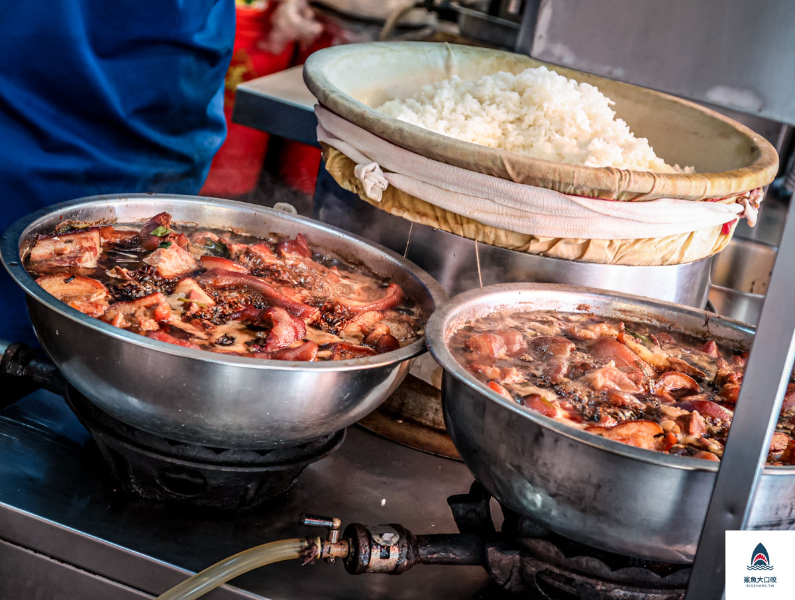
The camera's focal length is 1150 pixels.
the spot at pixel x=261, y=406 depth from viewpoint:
103 centimetres
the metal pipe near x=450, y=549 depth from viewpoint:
108 centimetres
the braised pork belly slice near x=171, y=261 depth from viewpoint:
121 centimetres
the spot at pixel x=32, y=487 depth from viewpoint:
115 centimetres
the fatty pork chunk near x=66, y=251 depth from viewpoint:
118 centimetres
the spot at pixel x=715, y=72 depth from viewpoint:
83 centimetres
